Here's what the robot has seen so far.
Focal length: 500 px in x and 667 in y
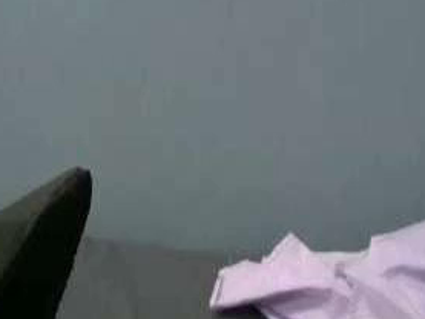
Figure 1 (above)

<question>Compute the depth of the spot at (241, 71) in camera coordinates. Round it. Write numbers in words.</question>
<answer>seventy-three centimetres</answer>
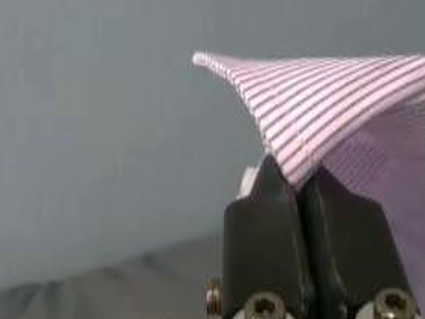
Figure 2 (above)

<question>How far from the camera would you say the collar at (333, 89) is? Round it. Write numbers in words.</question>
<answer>thirteen centimetres</answer>
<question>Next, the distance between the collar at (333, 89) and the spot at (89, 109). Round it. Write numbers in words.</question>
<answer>forty-three centimetres</answer>
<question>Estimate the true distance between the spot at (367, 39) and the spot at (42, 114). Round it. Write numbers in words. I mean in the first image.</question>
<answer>fifty centimetres</answer>
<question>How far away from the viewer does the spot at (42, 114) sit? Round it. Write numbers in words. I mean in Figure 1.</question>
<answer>eighty-one centimetres</answer>
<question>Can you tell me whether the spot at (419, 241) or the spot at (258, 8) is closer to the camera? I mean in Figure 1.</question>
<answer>the spot at (419, 241)</answer>
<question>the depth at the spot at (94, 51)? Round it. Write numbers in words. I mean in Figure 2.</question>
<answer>fifty-one centimetres</answer>
